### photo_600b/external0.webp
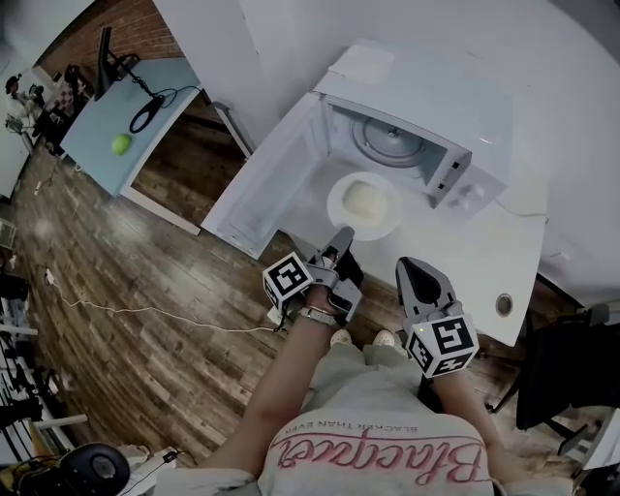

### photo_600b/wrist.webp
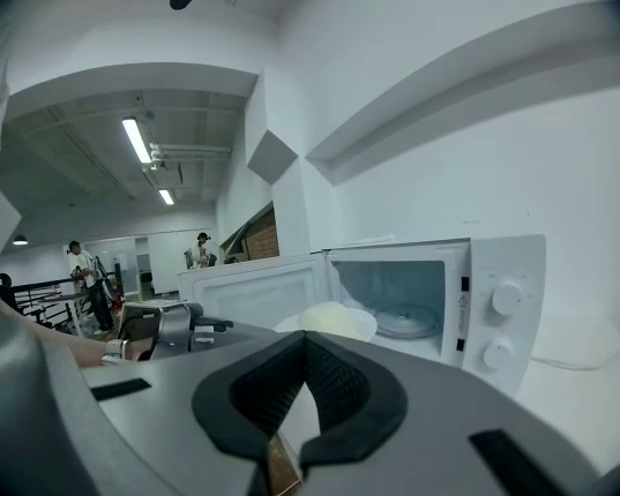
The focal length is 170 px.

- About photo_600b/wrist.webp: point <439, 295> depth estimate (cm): 43.9
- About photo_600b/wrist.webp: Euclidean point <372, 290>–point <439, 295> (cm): 22.4
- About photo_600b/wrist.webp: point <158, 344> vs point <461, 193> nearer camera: point <158, 344>
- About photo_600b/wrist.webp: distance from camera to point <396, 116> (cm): 54.1
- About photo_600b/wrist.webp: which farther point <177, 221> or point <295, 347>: point <177, 221>
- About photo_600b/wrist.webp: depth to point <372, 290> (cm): 59.4
